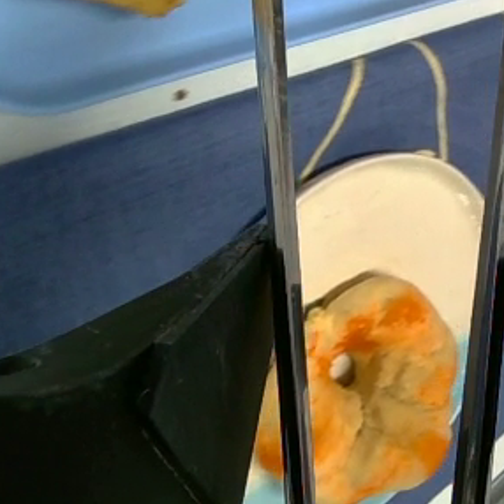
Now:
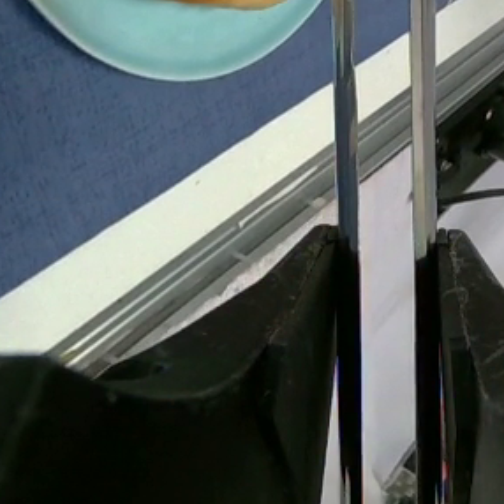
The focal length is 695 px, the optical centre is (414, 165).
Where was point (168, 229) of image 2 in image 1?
out of view
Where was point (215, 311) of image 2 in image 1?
on the gripper
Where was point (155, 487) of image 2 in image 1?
on the gripper
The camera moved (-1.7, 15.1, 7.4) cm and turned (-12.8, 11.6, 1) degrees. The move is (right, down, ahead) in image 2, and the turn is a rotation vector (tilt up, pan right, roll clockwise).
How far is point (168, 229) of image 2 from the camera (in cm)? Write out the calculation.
Same point in image 1: out of view, so can't triangulate
Estimated depth ≈ 35.1 cm
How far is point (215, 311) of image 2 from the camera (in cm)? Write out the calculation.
Same point in image 1: it moves with the camera, so can't triangulate
Estimated depth ≈ 9.7 cm
